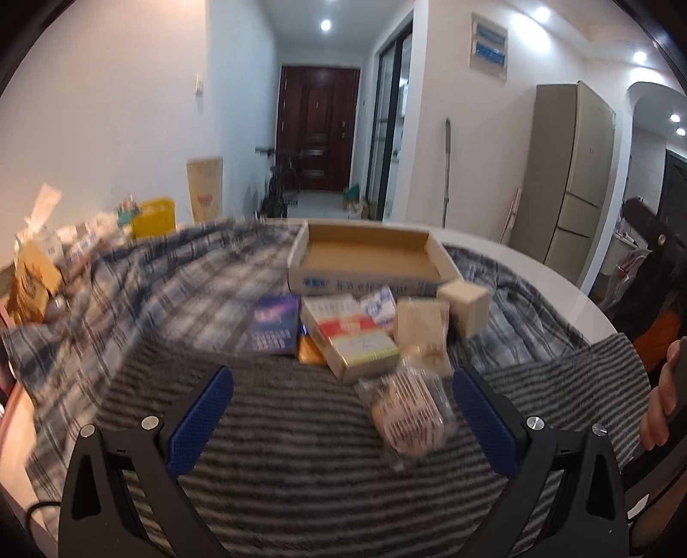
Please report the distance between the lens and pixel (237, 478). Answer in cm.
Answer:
12.1 centimeters, roughly.
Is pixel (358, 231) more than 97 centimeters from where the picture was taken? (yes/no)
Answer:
No
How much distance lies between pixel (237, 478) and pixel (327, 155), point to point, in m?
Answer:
Straight line: 4.330 meters.
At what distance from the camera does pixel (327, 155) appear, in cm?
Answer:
381.4 centimeters from the camera.
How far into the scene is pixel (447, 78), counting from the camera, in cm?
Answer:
Looks like 117.9 centimeters.
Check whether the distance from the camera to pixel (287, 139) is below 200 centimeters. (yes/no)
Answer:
No
